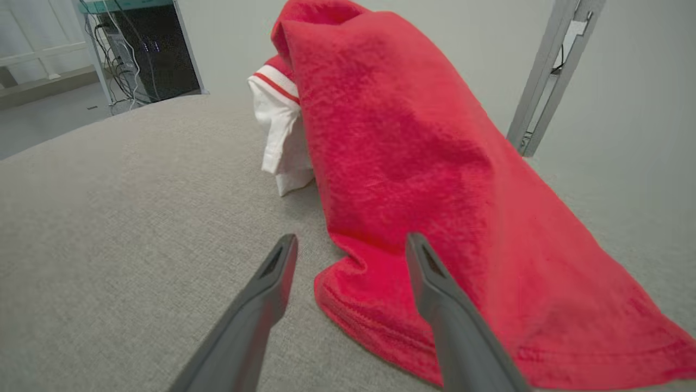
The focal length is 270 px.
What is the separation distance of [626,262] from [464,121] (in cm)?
16.3

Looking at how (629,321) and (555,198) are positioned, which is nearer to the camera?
(629,321)

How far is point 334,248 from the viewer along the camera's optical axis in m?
0.19

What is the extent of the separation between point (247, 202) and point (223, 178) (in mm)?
52

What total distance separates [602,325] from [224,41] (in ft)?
3.29

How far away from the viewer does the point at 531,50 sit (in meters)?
0.47

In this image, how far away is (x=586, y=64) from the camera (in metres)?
0.45

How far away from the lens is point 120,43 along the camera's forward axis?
127.9cm

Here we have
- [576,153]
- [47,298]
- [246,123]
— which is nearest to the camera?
[47,298]

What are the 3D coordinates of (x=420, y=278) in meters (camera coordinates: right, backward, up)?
(0.023, -0.085, -0.019)

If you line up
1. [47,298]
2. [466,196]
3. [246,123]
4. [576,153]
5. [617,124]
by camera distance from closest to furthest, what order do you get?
[466,196], [47,298], [246,123], [617,124], [576,153]

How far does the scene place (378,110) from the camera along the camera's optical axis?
5.34 inches

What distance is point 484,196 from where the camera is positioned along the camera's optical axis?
0.416 ft

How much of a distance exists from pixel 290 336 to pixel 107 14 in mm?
1796

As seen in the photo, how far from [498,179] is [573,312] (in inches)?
3.35

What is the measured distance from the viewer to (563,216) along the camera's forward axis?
7.15 inches

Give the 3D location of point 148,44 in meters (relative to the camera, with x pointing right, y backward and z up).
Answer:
(-1.065, -1.384, 0.920)

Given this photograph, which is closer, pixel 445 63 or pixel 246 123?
pixel 445 63

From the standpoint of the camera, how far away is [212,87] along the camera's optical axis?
921mm

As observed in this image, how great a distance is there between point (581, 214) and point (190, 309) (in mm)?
302

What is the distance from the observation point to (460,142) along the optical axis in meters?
0.13

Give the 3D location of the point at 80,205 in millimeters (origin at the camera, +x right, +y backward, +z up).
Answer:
(-242, -233, 11)
